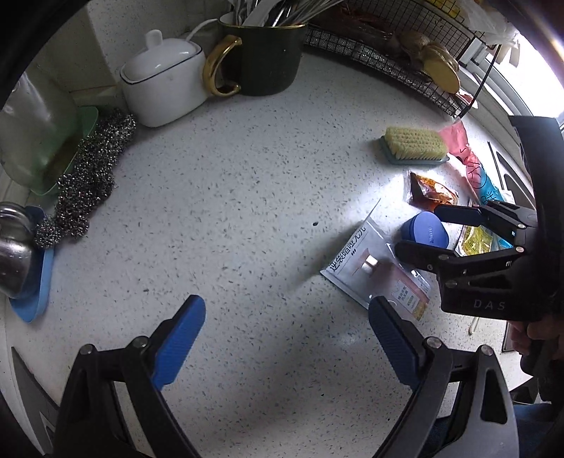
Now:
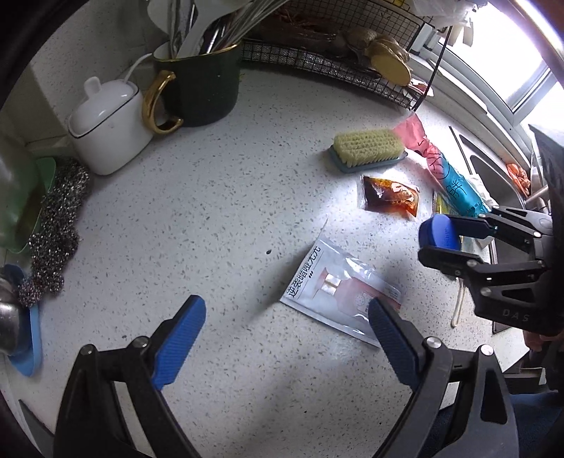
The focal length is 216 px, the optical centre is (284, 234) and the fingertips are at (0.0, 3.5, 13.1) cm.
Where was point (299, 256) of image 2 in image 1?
[344, 233]
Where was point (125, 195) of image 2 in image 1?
[172, 149]
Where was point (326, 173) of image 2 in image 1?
[375, 160]
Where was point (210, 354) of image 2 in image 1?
[238, 320]
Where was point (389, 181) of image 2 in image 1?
[433, 181]
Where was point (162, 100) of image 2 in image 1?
[221, 66]
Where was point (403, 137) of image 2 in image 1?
[448, 141]
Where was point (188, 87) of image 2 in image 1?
[251, 56]
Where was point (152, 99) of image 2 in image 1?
[215, 61]
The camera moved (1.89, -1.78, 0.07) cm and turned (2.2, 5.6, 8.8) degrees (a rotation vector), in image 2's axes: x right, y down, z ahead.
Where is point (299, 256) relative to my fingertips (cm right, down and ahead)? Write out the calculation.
In image 1: (344, 233)
Lens distortion: small
Without the rotation = (344, 233) rotated by (-2.2, -5.6, -8.8) degrees = (322, 234)
Parallax in x = 322 − 299 = 23 px
Pixels from centre = 322 − 284 = 38 px
Depth = (focal length × move right − pixels from centre × move ahead) ÷ parallax = (216 × 1.89 − 38 × 0.07) ÷ 23 = (408.24 − 2.66) ÷ 23 = 405.58 ÷ 23 = 17.6 cm
Right of the camera = (x − centre x) × depth ÷ focal length = (299 − 284) × 17.6 ÷ 216 = 1.2 cm
Down from the camera = (y − centre y) × depth ÷ focal length = (256 − 234) × 17.6 ÷ 216 = 1.8 cm
From the fingertips = (right, down, depth) − fingertips = (1.2, 1.8, 17.6) − (0.0, 3.5, 13.1) = (1.2, -1.7, 4.5) cm
If I closed now, would that point be between the fingertips? no
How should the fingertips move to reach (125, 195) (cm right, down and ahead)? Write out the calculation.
In image 1: (172, 149)
Lens distortion: too large to triangulate
Depth by eye ≈ 16.1 cm
Right of the camera ≈ -15.0 cm
Down from the camera ≈ -3.7 cm
From the fingertips = (right, down, depth) − fingertips = (-15.0, -3.7, 16.1) − (0.0, 3.5, 13.1) = (-15.0, -7.2, 3.0) cm
If I closed now, would that point be between the fingertips? no
